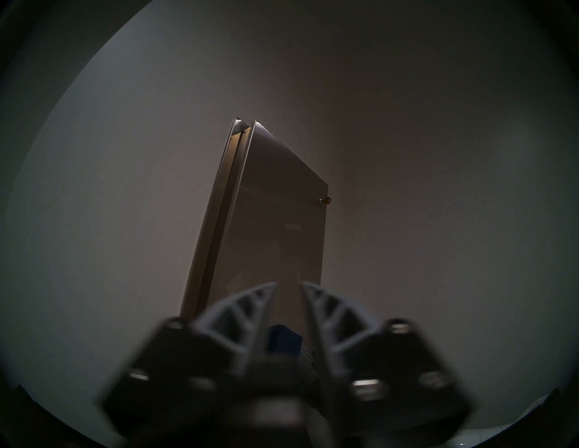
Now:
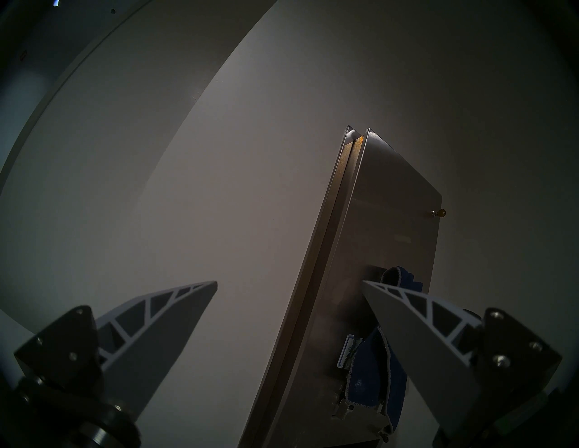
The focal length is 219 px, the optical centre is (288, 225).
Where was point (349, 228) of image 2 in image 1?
[239, 219]
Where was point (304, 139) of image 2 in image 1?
[188, 127]
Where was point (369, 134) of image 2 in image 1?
[256, 125]
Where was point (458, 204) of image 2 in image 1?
[344, 191]
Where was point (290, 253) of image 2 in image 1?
[177, 250]
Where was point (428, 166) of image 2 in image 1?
[316, 158]
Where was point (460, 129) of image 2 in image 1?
[347, 125]
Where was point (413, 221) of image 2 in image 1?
[301, 209]
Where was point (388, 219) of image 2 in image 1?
[278, 208]
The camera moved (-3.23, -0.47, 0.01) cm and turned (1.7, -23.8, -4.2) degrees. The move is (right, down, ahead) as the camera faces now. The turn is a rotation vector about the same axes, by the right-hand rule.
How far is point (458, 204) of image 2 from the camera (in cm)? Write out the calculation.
Same point in image 1: (344, 191)
Lens distortion: too large to triangulate
Depth by eye ≈ 70.0 cm
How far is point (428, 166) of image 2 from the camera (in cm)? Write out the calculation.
Same point in image 1: (316, 158)
Lens distortion: too large to triangulate
Depth by eye ≈ 62.7 cm
